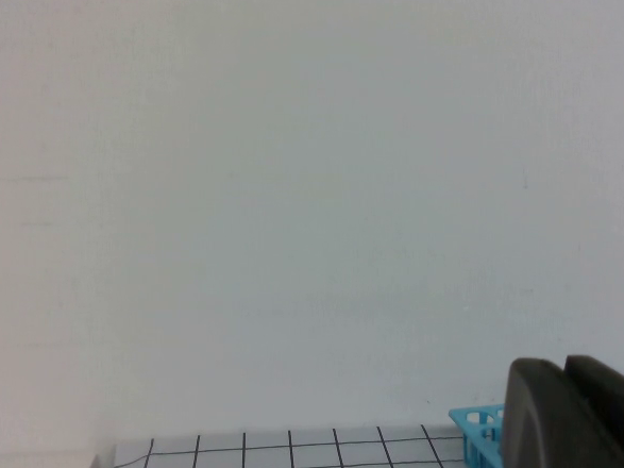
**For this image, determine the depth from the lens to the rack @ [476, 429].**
about 59.0 centimetres

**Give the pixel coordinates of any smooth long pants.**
smooth long pants not found

